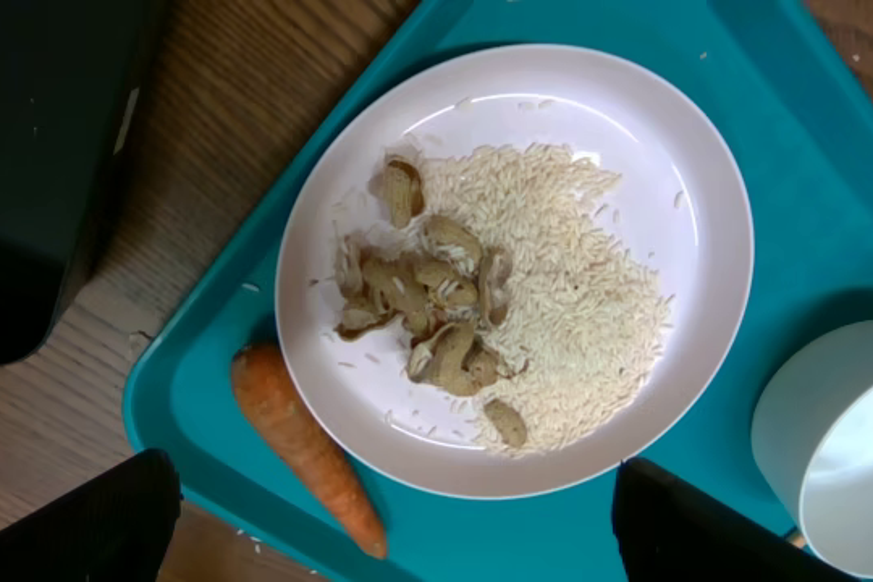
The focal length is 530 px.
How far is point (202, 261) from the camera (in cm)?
21.1
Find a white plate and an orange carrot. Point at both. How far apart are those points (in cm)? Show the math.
White plate: pixel (552, 94), depth ≈ 19.1 cm
Orange carrot: pixel (278, 417), depth ≈ 20.4 cm
Offset across the image ≈ 15.9 cm
Depth offset = 20.4 - 19.1 = 1.3 cm
Total distance = √(offset across the image² + depth offset²) = √(15.9² + 1.3²) = 16.0 cm
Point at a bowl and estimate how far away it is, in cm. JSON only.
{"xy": [833, 425], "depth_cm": 20.1}
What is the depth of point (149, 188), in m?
0.20
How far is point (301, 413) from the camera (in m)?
0.21
